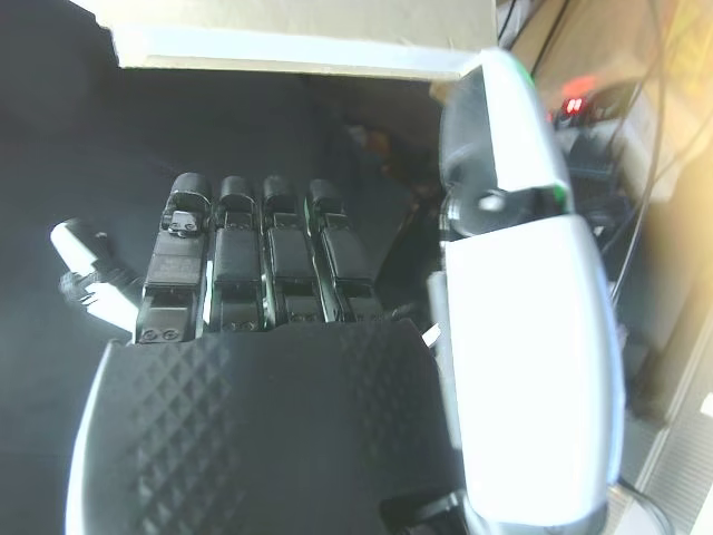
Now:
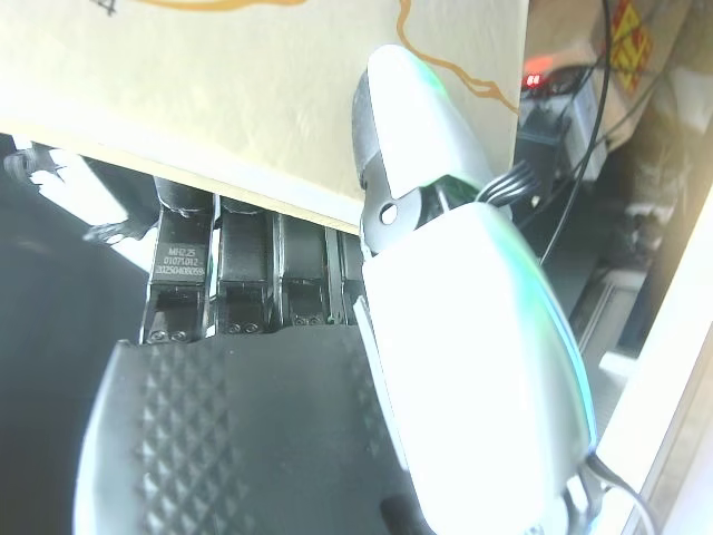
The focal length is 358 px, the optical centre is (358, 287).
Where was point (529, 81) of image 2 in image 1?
[570, 107]
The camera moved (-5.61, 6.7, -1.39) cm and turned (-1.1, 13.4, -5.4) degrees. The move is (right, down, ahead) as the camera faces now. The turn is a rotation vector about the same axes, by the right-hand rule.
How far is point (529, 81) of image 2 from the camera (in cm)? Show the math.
Match in image 1: (570, 107)
Lens distortion: too large to triangulate
Depth ≈ 40.8 cm
